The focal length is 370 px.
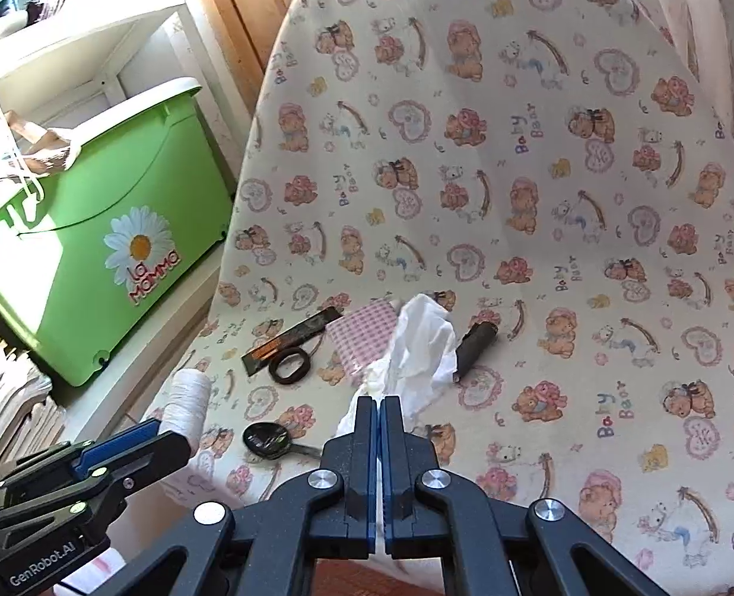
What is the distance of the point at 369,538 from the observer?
64 millimetres

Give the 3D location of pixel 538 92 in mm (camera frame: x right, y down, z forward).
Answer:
(122, -150, 211)

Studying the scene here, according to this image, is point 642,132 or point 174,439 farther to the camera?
point 642,132

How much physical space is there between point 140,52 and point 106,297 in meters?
0.490

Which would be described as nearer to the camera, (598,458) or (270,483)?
(598,458)

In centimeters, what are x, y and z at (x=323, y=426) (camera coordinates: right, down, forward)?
(-3.0, 8.7, 23.7)

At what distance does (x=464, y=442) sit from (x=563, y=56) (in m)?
0.264

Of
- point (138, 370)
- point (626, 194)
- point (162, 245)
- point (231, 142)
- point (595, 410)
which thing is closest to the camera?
point (595, 410)

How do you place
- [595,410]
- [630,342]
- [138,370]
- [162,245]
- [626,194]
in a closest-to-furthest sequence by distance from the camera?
[595,410], [630,342], [626,194], [138,370], [162,245]

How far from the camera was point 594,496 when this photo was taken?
13.6 centimetres

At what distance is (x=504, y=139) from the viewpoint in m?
0.243

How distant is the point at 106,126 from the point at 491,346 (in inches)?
18.97

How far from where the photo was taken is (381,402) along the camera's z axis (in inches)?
4.73

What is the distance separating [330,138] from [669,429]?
1.095 ft

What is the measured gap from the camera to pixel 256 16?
0.531 meters

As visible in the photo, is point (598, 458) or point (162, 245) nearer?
point (598, 458)

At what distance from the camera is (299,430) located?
240mm

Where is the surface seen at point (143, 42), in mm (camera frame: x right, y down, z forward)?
(-406, -466, 445)

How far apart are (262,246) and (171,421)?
0.797ft

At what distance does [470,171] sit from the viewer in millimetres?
267

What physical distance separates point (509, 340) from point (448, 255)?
10.5cm

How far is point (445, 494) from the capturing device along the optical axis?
0.070 m

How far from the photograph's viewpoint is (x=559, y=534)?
53 millimetres
